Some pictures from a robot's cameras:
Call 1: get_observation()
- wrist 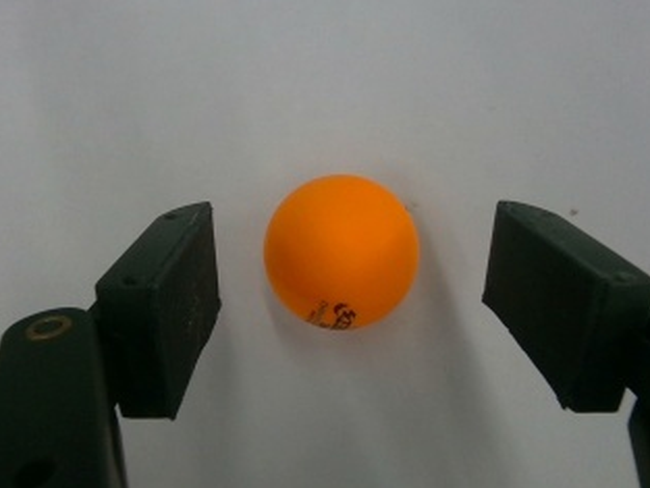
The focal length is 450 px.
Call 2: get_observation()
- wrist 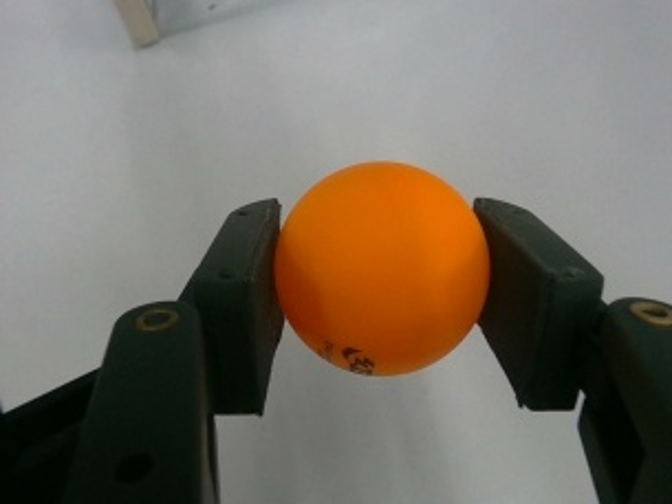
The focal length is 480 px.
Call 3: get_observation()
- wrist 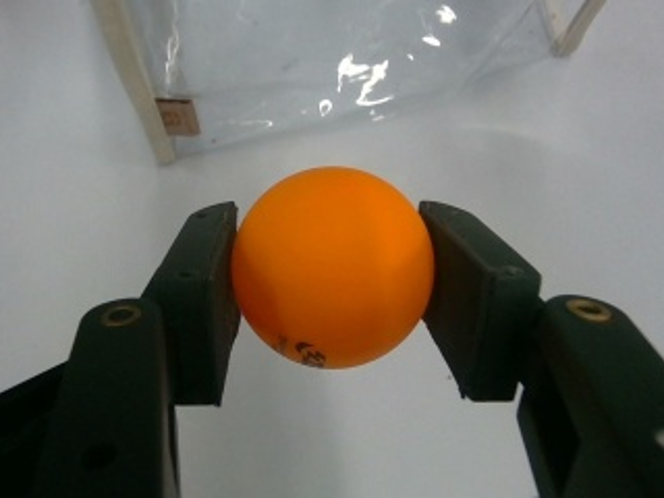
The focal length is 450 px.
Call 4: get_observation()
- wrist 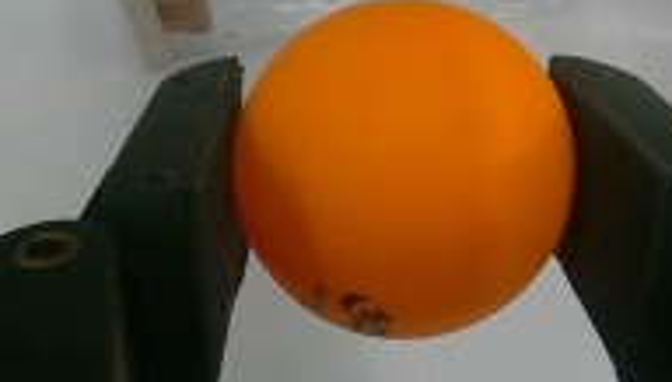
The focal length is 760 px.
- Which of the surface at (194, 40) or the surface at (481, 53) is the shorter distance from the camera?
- The surface at (481, 53)
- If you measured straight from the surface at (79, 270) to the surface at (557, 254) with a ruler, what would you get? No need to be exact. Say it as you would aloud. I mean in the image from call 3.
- Twenty-seven centimetres
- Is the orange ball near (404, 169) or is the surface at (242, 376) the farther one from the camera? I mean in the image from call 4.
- The surface at (242, 376)
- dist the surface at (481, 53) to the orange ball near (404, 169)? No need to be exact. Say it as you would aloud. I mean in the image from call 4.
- Two centimetres
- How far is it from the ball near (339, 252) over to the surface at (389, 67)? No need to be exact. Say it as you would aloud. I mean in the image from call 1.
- Eight centimetres
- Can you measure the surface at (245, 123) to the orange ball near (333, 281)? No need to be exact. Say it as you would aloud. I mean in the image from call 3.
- Twenty centimetres
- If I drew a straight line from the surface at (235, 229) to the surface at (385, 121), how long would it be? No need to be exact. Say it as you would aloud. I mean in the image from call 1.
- Six centimetres
